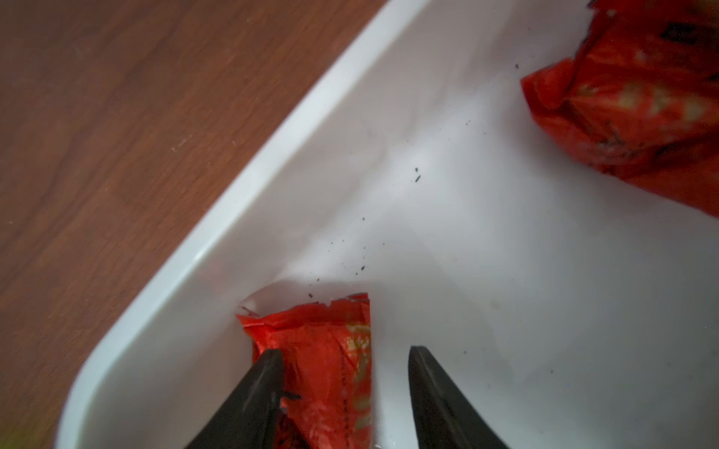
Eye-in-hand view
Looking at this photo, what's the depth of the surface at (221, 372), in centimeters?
The depth is 11.7 centimeters.
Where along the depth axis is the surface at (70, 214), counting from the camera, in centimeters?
I'd estimate 12.7 centimeters.
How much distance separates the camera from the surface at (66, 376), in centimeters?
12.9 centimeters from the camera.
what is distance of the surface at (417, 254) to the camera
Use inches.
Roughly 4.2 inches from the viewpoint.
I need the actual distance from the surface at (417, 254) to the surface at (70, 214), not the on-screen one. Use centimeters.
About 17.1 centimeters, straight-line.
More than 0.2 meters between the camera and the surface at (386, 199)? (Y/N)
N
